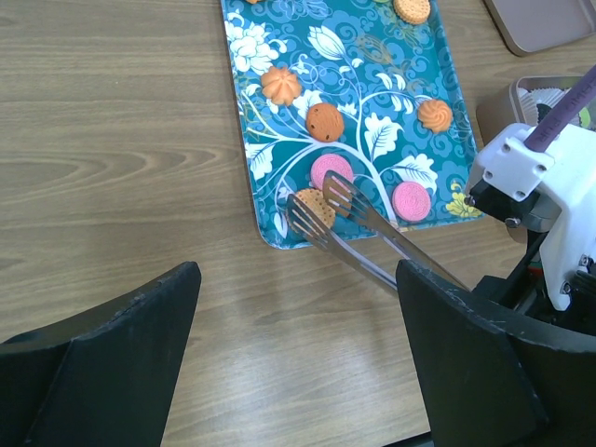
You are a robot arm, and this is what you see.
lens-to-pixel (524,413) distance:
6.7 cm.
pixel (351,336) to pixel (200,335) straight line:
14.1 cm.
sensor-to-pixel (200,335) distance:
31.4 cm.
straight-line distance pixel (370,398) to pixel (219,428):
14.0 cm.
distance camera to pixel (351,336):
35.0 cm.
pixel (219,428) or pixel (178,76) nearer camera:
Pixel (219,428).
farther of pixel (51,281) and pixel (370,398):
Pixel (370,398).
